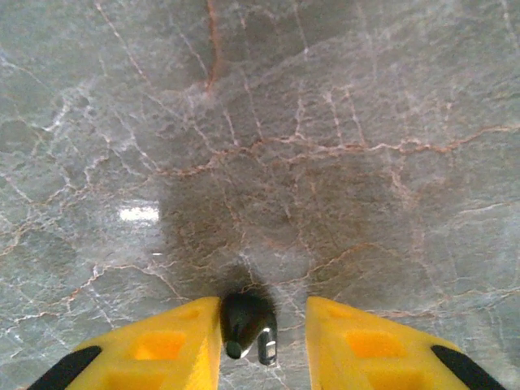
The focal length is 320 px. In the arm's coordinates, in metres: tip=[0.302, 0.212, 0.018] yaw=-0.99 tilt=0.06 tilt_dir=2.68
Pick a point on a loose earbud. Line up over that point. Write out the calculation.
Loose earbud: at (246, 320)
Where the gripper would land: (264, 311)
Gap right in the picture ≈ -0.004 m
Gap up in the picture ≈ 0.004 m
Picture right, in the arm's axes = (cos(yaw), sin(yaw)) = (cos(-0.99), sin(-0.99)) = (0.549, -0.836)
Picture up, in the arm's axes = (-sin(yaw), cos(yaw)) = (0.836, 0.549)
Move = gap right · picture right + gap up · picture up = -0.004 · (0.549, -0.836) + 0.004 · (0.836, 0.549) = (0.001, 0.006) m
Goal = tip + move = (0.302, 0.212) + (0.001, 0.006) = (0.303, 0.218) m
Distance to move = √(0.001² + 0.006²) = 0.006 m
Lined up before moving (within 0.02 m)? 0.006 < 0.02, so yes
